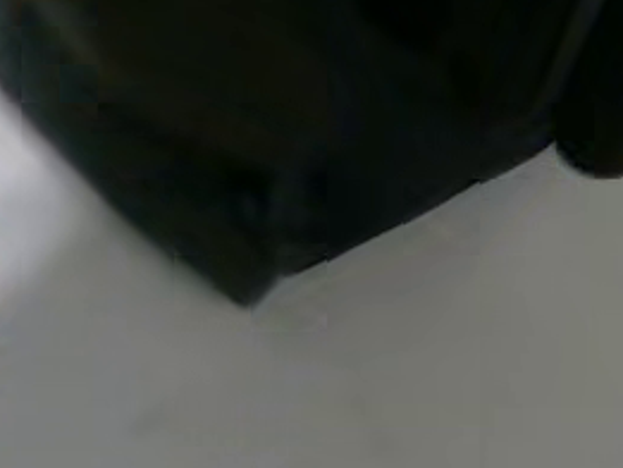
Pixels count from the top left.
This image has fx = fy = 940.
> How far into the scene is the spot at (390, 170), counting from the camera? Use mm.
140
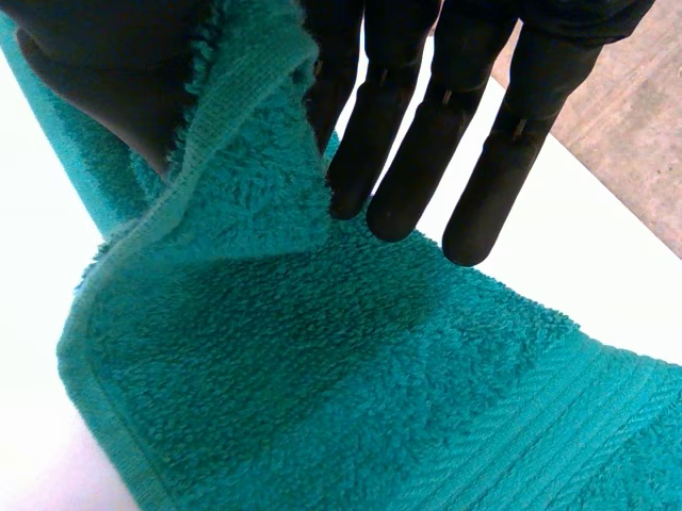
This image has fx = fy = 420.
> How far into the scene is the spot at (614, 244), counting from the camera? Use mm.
430
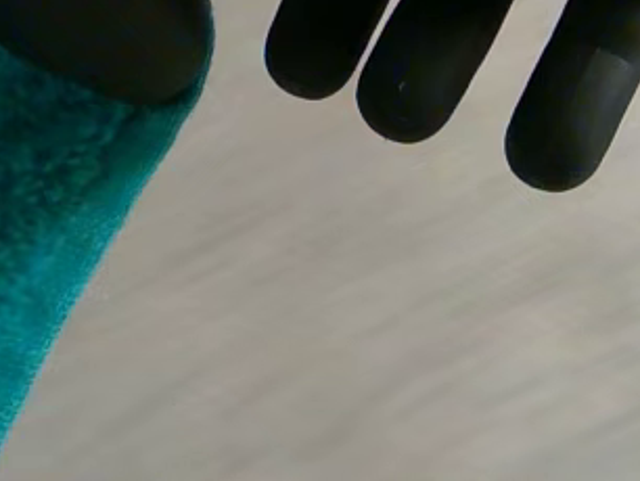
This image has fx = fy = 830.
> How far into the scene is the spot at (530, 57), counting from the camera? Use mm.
583
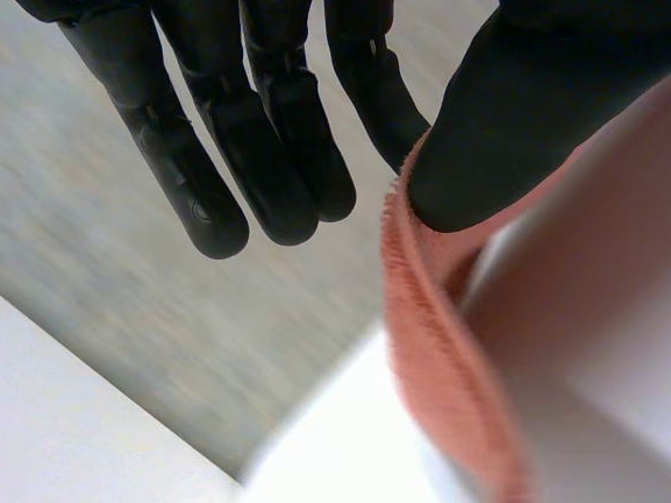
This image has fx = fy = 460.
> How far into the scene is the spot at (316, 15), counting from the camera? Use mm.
567
